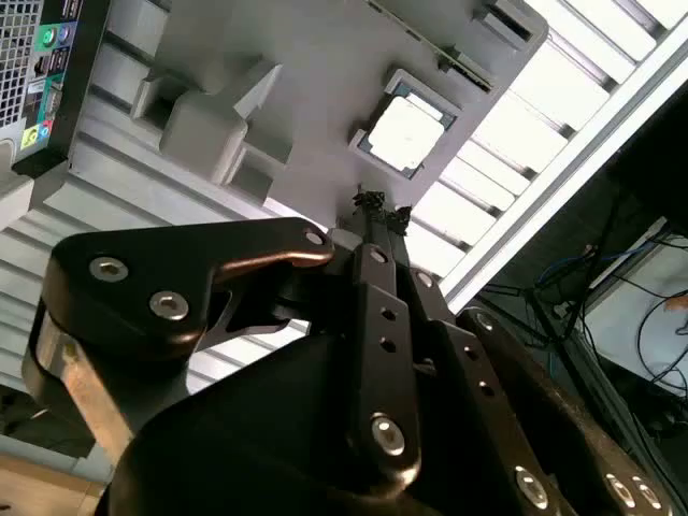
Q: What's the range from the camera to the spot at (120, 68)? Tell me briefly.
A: I'd say 29.9 cm.
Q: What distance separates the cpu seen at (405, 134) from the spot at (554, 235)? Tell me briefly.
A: About 120.1 cm.
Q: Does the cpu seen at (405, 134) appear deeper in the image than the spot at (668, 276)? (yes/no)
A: No.
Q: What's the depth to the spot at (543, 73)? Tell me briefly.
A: 29.6 cm.
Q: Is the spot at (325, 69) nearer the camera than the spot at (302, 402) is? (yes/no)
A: No.
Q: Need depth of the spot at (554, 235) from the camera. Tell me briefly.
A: The camera is 132.9 cm from the spot at (554, 235).
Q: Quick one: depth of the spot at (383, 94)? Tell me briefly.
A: Roughly 30.0 cm.
